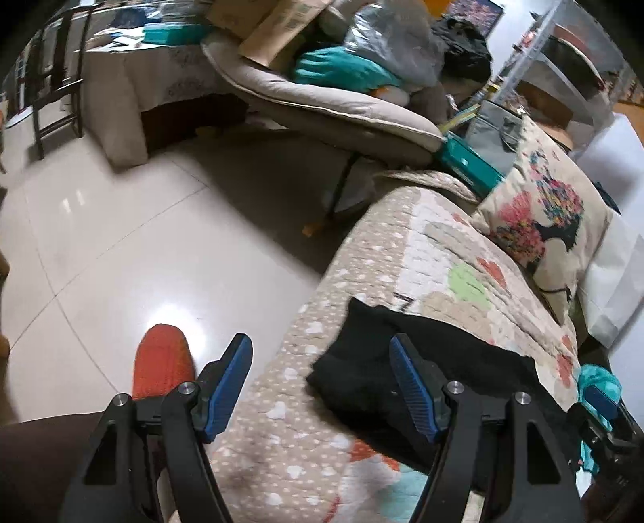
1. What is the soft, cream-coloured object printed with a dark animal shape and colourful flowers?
A cushion
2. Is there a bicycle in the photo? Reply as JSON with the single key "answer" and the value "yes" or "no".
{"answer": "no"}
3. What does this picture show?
Two black grippers with blue pads reach over a patchwork-covered seat holding a crumpled black cloth, in a cluttered room with a shiny tiled floor.
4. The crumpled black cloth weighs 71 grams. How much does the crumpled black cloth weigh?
The crumpled black cloth weighs 71 grams.
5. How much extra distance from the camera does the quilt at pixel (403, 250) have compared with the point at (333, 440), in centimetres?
About 16.7 cm.
